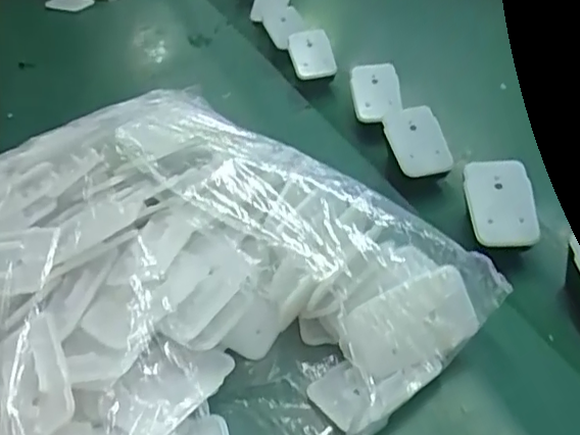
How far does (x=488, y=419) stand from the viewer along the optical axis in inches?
12.04

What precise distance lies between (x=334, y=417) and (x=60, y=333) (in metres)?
0.151

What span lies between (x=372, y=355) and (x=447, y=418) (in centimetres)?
4.9

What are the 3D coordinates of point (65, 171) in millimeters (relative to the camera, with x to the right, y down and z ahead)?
(-146, -30, 389)

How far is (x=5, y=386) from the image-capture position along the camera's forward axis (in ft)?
0.939

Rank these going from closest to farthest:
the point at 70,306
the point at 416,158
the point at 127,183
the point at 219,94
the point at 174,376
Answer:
the point at 174,376 < the point at 70,306 < the point at 127,183 < the point at 416,158 < the point at 219,94

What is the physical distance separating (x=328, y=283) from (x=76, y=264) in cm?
14.3

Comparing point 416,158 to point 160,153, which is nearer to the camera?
point 160,153

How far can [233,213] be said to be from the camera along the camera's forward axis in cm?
33.8

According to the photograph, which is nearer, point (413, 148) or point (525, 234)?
point (525, 234)

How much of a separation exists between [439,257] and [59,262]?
0.212m

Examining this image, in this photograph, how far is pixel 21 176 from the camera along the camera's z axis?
0.388 m

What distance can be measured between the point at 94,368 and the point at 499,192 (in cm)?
27.4

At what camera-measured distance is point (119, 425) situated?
28.3 centimetres

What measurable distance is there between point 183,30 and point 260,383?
49.7 centimetres

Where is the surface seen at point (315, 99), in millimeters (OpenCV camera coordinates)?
(25, -117, 594)

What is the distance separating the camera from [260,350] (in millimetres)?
361

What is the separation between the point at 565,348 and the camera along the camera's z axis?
34.8 centimetres

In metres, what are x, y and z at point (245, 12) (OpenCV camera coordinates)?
(-0.053, -0.246, 0.717)

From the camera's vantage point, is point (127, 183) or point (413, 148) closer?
point (127, 183)

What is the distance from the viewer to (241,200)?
0.340m

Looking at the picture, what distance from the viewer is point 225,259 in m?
0.341

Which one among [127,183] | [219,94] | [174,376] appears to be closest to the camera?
[174,376]
